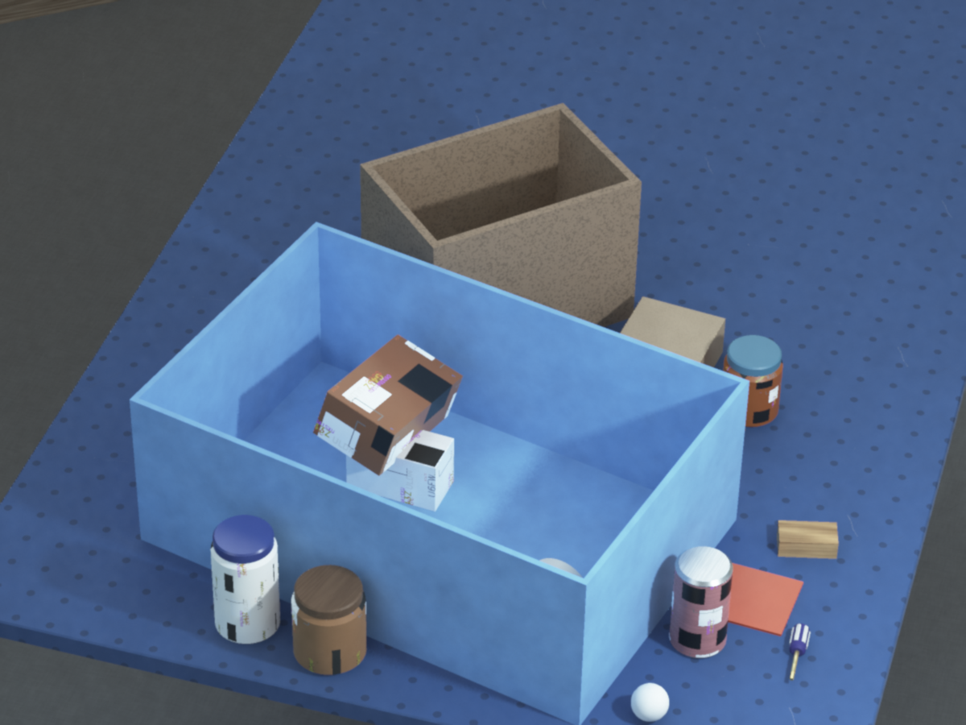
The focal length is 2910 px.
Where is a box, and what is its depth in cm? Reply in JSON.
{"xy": [386, 403], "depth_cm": 348.7}
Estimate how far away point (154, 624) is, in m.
3.39
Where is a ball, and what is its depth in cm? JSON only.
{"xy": [650, 702], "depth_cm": 325.2}
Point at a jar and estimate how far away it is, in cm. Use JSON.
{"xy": [245, 579], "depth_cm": 329.3}
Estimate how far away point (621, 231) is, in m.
3.74
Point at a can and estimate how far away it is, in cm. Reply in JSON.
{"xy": [700, 602], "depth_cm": 329.6}
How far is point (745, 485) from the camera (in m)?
3.59
